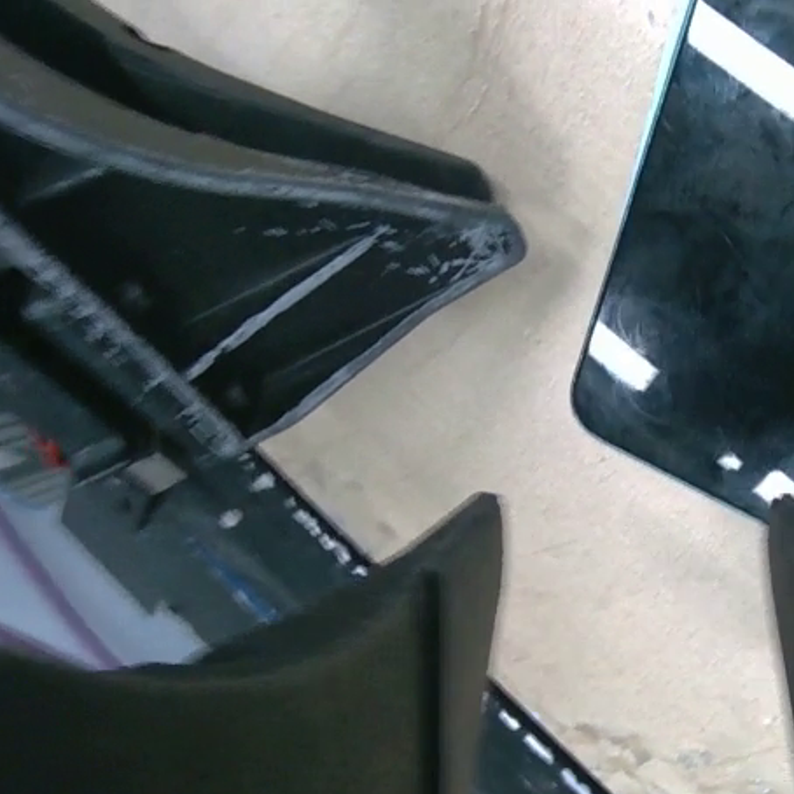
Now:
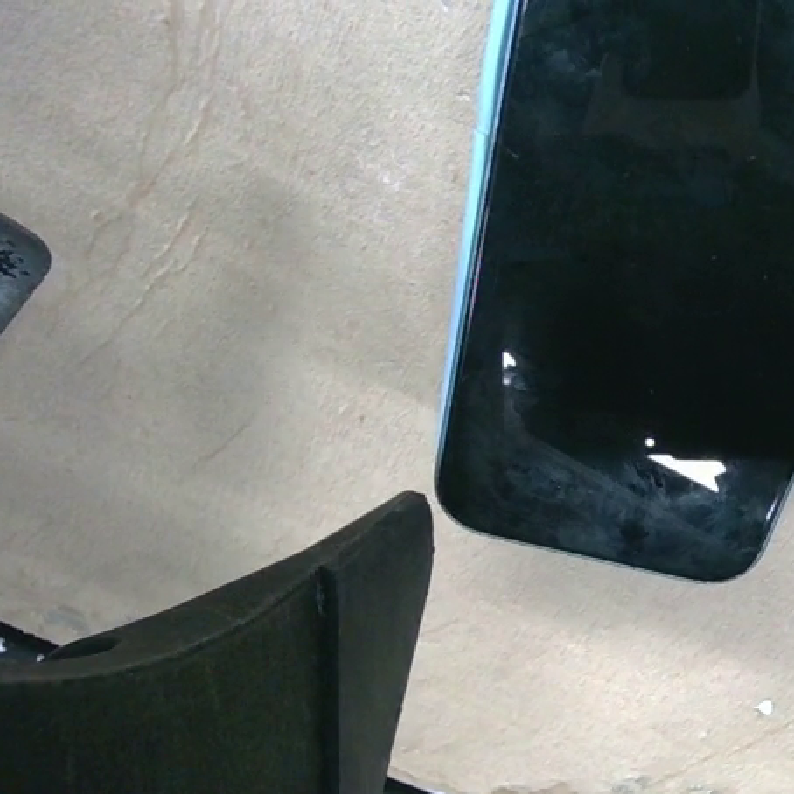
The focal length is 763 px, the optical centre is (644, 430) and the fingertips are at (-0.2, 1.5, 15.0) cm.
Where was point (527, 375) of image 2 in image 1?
[653, 309]
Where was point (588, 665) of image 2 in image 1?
[675, 614]
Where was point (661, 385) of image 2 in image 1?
[756, 331]
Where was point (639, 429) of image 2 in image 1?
[733, 367]
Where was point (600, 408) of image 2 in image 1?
[705, 346]
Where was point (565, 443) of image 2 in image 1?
[674, 371]
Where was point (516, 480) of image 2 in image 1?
[631, 394]
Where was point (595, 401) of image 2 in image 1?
[702, 339]
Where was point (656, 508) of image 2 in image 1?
[739, 446]
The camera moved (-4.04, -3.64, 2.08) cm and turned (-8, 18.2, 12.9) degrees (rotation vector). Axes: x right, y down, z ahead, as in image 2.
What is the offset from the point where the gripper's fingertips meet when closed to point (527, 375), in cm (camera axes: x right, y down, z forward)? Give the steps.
Match in image 1: (653, 309)
Lens distortion: small
With the camera's turn undone = (653, 309) rotated by (8, -18.2, -12.9) degrees = (357, 217)
Parallax in x = 357 − 527 = -170 px
Pixels from centre = 357 − 644 = -287 px
Depth = (focal length × move right − pixels from centre × move ahead) / parallax = (763 × (-4.04) − (-287) × 2.08) / (-170) = (-3082.52 − (-596.96)) / (-170) = -2485.56 / (-170) = 14.6 cm
Right of the camera = (x − centre x) × depth / focal length = (527 − 644) × 14.6 / 763 = -2.2 cm
Down from the camera = (y − centre y) × depth / focal length = (375 − 430) × 14.6 / 763 = -1.1 cm
Offset = (right, down, depth) − fingertips = (-2.2, -1.1, 14.6) − (-0.2, 1.5, 15.0) = (-2.0, -2.6, -0.4) cm
Is that point where the fingertips would close? no
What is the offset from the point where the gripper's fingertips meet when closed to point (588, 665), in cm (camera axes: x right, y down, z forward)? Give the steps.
Match in image 1: (675, 614)
Lens distortion: small
With the camera's turn undone = (675, 614) rotated by (8, -18.2, -12.9) degrees = (460, 524)
Parallax in y = 524 − 665 = -141 px
Pixels from centre = 524 − 430 = 94 px
Depth = (focal length × move down − pixels from centre × move ahead) / parallax = (763 × (-3.64) − 94 × 2.08) / (-141) = (-2777.32 − 195.52) / (-141) = -2972.84 / (-141) = 21.1 cm
Right of the camera = (x − centre x) × depth / focal length = (588 − 644) × 21.1 / 763 = -1.5 cm
Down from the camera = (y − centre y) × depth / focal length = (665 − 430) × 21.1 / 763 = 6.5 cm
Offset = (right, down, depth) − fingertips = (-1.5, 6.5, 21.1) − (-0.2, 1.5, 15.0) = (-1.3, 5.0, 6.1) cm
Is that point where the fingertips would close? no
